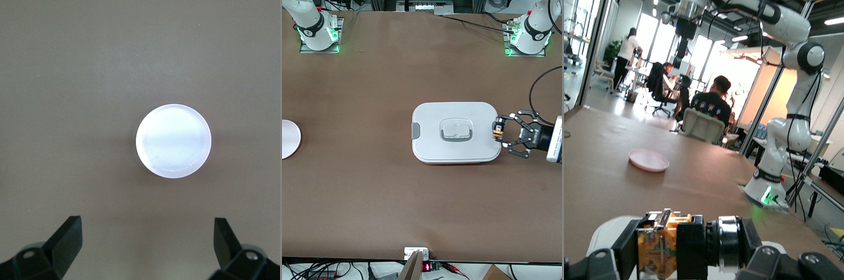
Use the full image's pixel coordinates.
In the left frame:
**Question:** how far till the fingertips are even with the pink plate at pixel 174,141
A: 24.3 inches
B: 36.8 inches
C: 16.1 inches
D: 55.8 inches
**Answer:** C

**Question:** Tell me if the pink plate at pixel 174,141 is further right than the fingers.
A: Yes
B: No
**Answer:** A

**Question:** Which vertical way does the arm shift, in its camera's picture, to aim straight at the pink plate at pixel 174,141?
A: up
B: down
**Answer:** A

